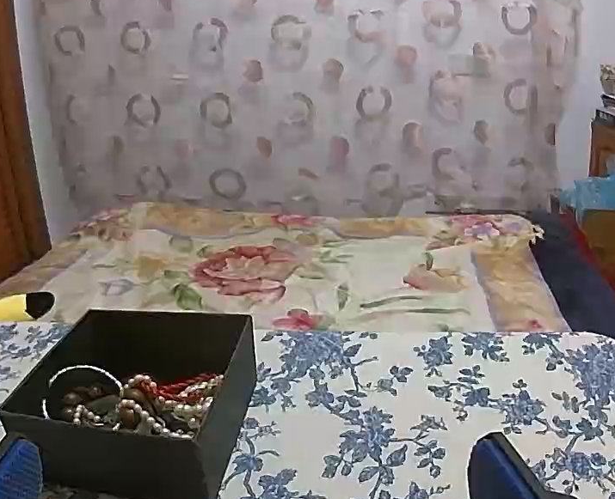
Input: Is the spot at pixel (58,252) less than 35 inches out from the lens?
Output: No.
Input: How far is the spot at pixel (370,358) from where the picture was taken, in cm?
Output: Roughly 40.1 centimeters.
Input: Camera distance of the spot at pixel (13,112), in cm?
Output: Roughly 127.7 centimeters.
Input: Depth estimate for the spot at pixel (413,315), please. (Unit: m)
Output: Roughly 1.028 meters.
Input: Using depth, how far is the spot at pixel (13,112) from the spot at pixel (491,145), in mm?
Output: Roughly 1768 millimeters.
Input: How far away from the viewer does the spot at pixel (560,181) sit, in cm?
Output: Roughly 211.1 centimeters.
